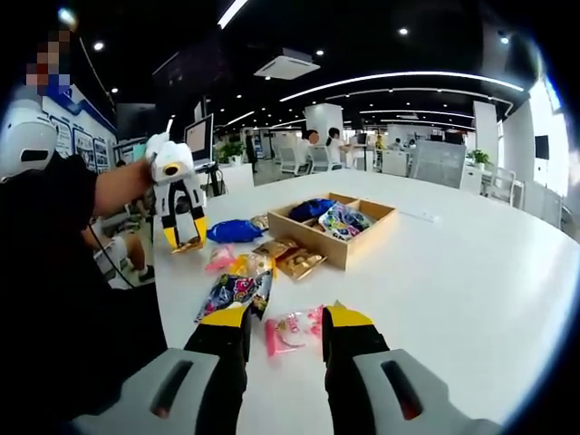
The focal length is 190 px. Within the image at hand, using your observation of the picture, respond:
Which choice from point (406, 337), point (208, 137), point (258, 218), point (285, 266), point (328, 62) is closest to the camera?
point (406, 337)

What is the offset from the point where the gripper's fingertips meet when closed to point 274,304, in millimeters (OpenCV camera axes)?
(-27, 47, 92)

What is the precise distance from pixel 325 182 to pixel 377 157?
4.796 m

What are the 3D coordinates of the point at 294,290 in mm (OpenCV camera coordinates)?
(11, 91, 240)

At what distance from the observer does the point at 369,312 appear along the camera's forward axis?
188mm

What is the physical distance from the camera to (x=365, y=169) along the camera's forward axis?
3.500 metres

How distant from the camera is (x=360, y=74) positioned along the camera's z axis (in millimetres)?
2923

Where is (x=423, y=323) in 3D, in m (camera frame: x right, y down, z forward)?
(0.154, 0.116, 0.150)

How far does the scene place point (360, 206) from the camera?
1.423 ft

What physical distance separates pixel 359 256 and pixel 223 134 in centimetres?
596.9

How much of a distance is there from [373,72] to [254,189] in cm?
395.4

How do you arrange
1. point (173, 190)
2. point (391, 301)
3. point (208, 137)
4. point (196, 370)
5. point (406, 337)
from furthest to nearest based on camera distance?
point (208, 137) > point (173, 190) > point (391, 301) > point (406, 337) > point (196, 370)

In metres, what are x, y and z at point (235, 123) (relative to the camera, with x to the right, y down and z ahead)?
(-1.552, -2.947, 5.089)

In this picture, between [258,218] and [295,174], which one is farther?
[295,174]

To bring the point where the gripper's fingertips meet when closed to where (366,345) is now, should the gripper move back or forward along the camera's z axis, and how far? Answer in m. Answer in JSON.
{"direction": "back", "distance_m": 0.062}

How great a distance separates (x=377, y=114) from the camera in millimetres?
4837

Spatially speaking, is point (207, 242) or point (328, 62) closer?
point (207, 242)

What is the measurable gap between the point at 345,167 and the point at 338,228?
3.177 metres

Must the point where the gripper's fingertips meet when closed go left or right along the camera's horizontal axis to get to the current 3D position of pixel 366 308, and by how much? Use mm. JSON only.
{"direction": "right", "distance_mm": 83}

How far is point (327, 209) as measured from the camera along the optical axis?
0.350 metres

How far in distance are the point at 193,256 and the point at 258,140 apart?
5.428 metres

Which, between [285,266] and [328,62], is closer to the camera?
[285,266]

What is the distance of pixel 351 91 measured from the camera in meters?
4.232

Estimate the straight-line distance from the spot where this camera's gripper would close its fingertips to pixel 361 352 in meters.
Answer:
0.069

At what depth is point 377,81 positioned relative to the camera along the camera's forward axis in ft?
11.100

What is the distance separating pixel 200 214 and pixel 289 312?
0.213 meters

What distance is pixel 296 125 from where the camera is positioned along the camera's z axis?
5.221 m
